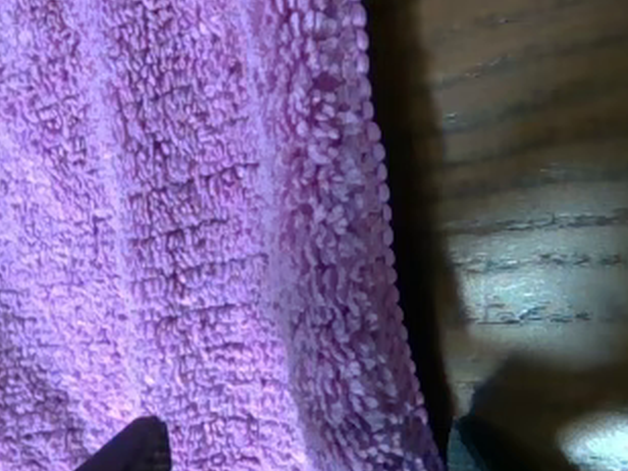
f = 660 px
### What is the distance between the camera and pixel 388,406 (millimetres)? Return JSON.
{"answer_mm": 92}

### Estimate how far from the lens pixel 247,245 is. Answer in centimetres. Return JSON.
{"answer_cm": 10.7}

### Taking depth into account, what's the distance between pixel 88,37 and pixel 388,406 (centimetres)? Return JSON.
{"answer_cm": 8.1}

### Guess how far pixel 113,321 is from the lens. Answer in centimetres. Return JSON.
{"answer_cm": 13.7}

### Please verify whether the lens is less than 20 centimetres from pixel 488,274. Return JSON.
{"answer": true}

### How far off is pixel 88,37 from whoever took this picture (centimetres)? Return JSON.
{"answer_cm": 11.6}

